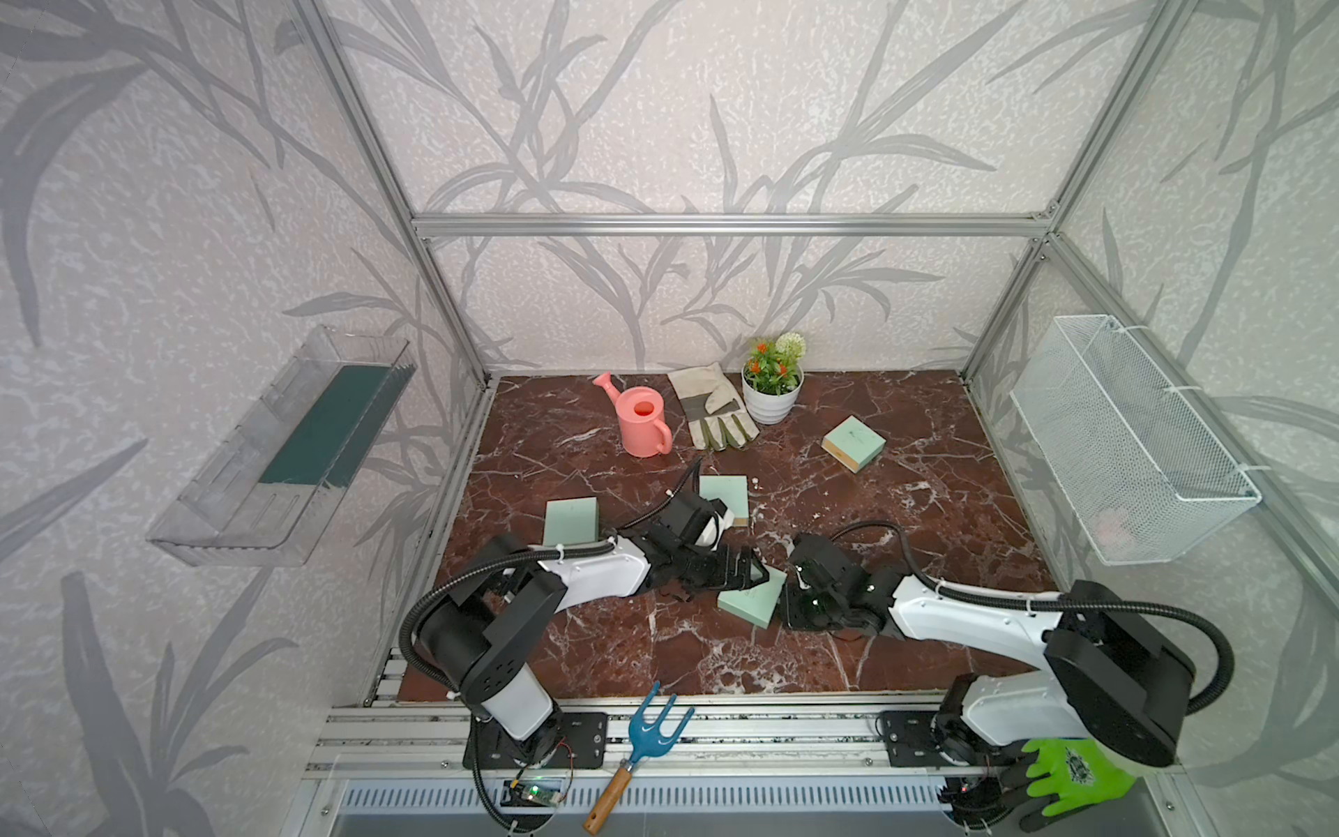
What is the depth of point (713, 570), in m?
0.79
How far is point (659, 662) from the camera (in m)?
0.82
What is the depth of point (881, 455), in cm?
108.2
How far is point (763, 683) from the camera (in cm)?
80.4
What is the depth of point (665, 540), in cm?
71.6
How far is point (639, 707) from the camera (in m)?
0.78
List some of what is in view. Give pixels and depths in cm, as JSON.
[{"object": "grey work gloves", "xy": [717, 420], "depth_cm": 112.9}, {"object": "pink watering can", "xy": [644, 432], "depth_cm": 102.3}, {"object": "potted plant white pot", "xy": [773, 374], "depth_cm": 102.3}]
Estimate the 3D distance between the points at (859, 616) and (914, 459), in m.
0.54
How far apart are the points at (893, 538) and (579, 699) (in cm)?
61.1
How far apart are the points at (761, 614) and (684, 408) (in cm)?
49.1
